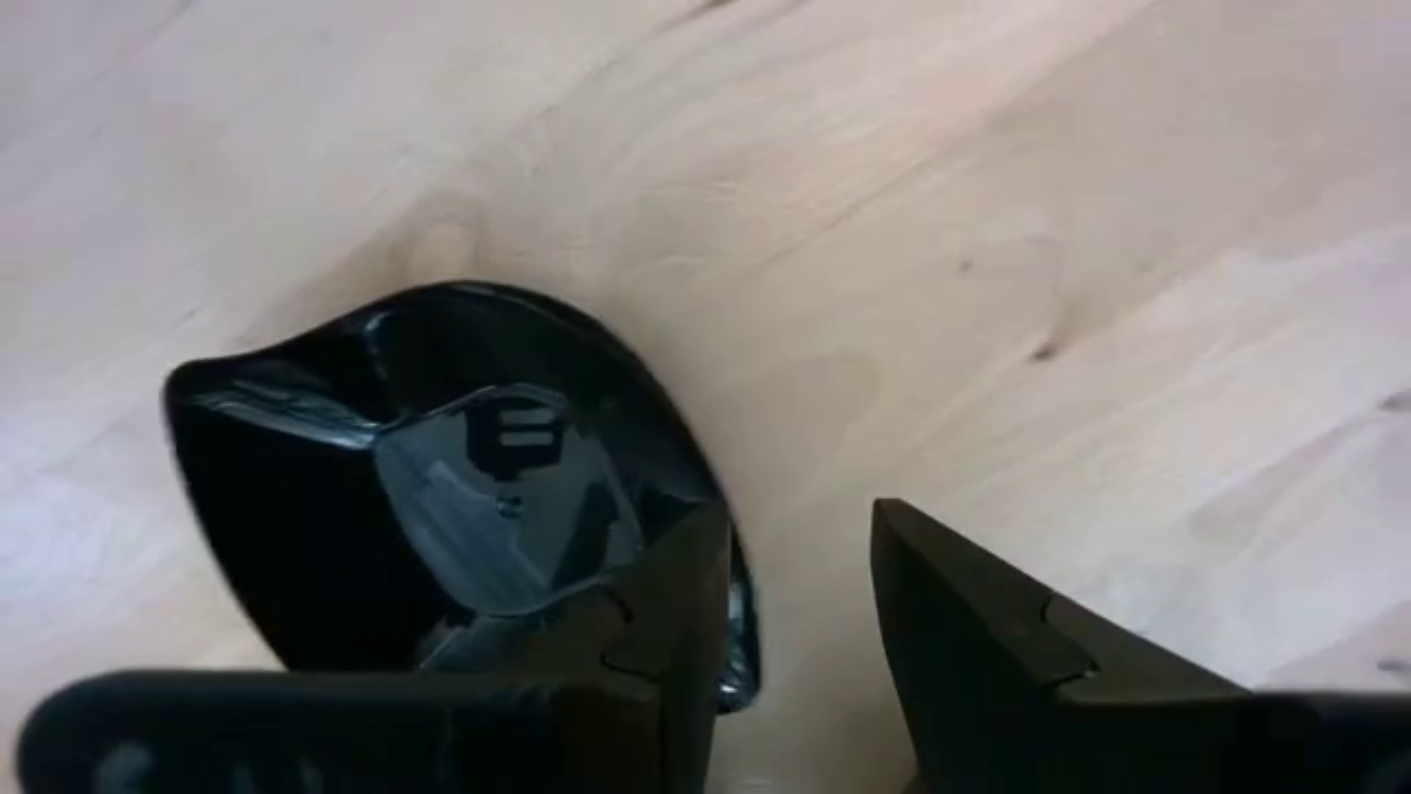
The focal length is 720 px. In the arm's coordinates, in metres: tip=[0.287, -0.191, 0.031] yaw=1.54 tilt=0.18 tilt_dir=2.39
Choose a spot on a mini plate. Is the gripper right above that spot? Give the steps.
Mini plate: pixel (419, 519)
Spot straight below the gripper: (739, 457)
Offset right in the image ≈ -0.061 m
Offset up in the image ≈ -0.006 m
Image right, in the arm's axes = (cos(yaw), sin(yaw)) = (cos(1.54), sin(1.54)) = (0.031, 1.000)
Image up, in the arm's axes = (-sin(yaw), cos(yaw)) = (-1.000, 0.031)
Move = offset right × image right + offset up × image up = -0.061 × (0.031, 1.000) + (-0.006) × (-1.000, 0.031) = (0.004, -0.061) m
New position = tip + move = (0.287, -0.191) + (0.004, -0.061) = (0.291, -0.252) m
Distance to move = √(0.004² + (-0.061)²) = 0.061 m
Lined up (within 0.02 m)? 0.061 ≥ 0.02, so no
